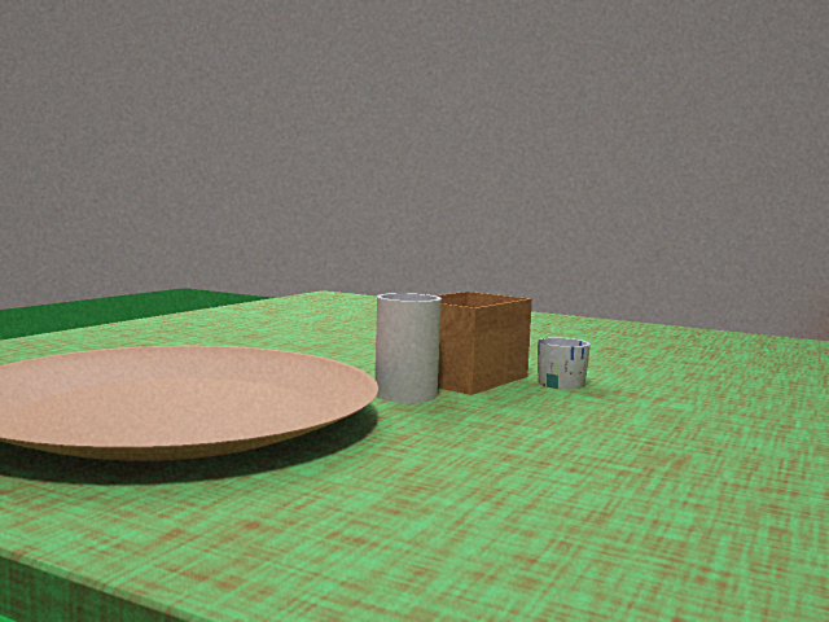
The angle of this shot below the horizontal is 8 deg.
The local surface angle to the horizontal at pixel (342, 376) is 30 deg.
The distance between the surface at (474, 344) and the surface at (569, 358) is 0.083 meters.
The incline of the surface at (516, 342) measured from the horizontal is 90 deg.
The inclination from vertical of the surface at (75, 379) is 65 deg.
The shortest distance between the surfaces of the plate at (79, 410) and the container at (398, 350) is 0.014 meters.
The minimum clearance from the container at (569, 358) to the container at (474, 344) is 0.013 meters.
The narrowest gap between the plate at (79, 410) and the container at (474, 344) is 0.060 meters.
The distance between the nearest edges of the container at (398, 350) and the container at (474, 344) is 0.011 meters.
